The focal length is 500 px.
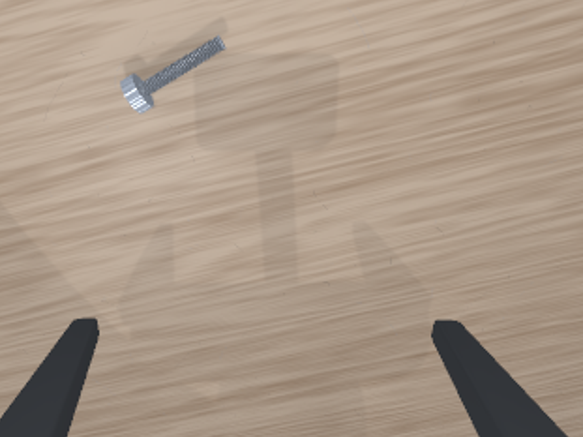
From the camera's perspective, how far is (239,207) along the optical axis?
14.89 inches

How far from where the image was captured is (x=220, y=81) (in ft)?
1.04

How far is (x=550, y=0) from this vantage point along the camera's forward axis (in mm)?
331

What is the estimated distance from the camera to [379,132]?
1.190 feet

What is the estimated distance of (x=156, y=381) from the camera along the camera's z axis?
1.568 feet

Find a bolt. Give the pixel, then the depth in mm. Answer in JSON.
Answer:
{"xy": [145, 87], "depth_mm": 295}

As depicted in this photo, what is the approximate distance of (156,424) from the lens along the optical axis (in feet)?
1.69
